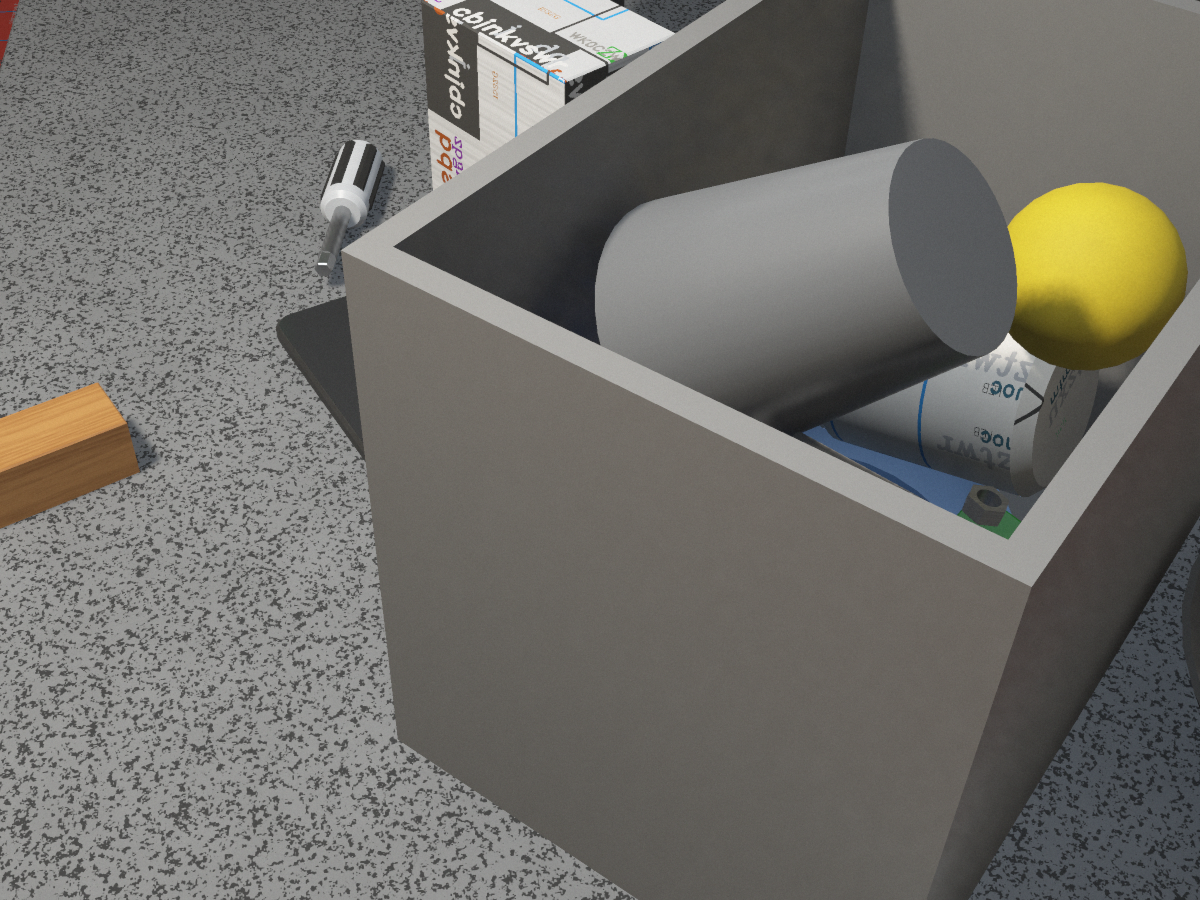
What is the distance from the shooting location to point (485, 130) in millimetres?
619

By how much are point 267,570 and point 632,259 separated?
0.782 feet

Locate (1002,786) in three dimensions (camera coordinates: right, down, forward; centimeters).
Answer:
(12.0, 10.0, 43.1)

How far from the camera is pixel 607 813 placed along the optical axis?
474 mm

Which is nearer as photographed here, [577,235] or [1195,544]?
[577,235]

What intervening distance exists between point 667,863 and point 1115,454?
21.0 cm

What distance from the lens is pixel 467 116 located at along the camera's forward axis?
2.050 feet

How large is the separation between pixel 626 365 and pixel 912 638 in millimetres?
95

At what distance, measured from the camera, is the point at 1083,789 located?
53.1 centimetres

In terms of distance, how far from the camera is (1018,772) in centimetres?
45.3

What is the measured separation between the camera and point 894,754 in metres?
0.366

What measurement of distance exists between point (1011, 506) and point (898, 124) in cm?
17.3

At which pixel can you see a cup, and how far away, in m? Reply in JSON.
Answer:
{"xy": [813, 283], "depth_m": 0.405}

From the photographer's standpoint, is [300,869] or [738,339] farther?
[300,869]

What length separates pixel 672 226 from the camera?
44.5 centimetres

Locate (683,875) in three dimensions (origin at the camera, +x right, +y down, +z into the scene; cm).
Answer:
(2.7, 13.7, 46.6)

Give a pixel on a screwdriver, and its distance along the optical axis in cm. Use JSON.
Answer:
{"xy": [348, 196], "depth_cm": 76.6}

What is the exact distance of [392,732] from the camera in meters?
0.542

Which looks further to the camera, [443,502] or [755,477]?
[443,502]
